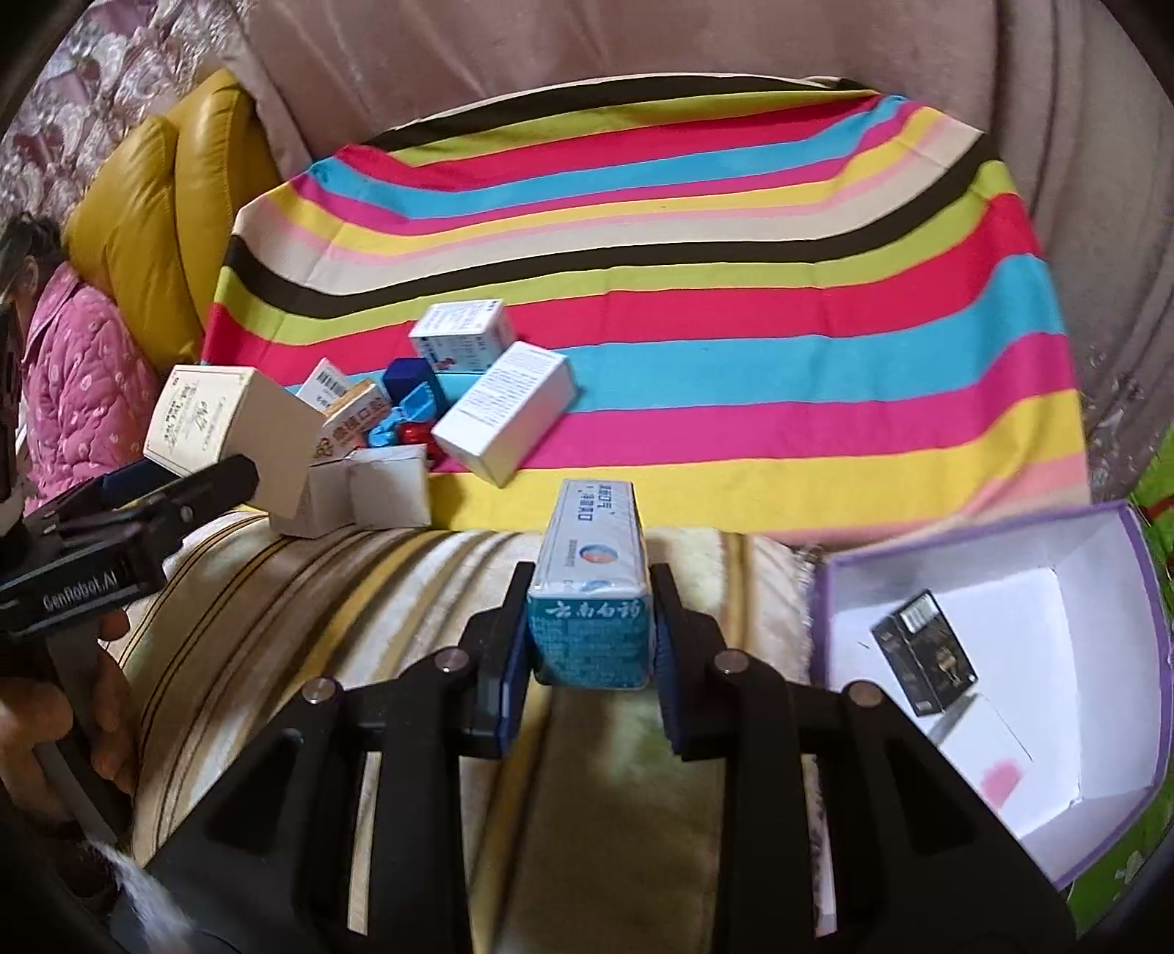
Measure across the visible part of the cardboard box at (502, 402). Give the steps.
Actual size ≈ 5.1 cm
Endpoints: (476, 381), (543, 435)
Size in pixels = sqrt((543 - 476)^2 + (435 - 381)^2) = 86 px
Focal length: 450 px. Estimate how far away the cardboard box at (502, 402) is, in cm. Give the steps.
Depth = focal length * actual size / size in pixels = 450 * 5.1 / 86 = 26.7 cm
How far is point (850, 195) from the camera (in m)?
0.366
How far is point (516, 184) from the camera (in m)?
0.548
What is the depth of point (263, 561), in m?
0.185
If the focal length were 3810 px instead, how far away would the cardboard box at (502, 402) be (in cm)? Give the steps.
Depth = focal length * actual size / size in pixels = 3810 * 5.1 / 86 = 225.9 cm
